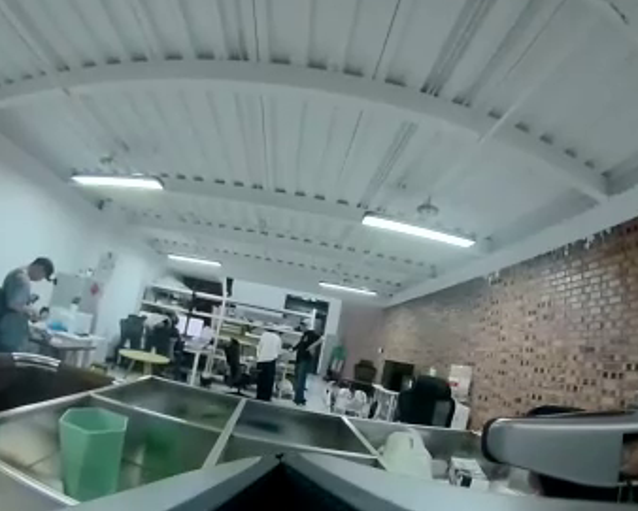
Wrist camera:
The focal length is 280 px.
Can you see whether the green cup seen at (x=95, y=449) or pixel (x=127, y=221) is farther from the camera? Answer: pixel (x=127, y=221)
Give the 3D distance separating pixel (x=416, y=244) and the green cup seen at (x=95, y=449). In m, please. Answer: 4.108m
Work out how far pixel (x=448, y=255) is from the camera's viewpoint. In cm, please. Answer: 410.3cm
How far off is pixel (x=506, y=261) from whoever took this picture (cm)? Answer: 319.4cm
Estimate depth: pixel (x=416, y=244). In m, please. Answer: 3.962m
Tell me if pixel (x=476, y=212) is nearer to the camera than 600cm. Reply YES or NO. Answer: YES
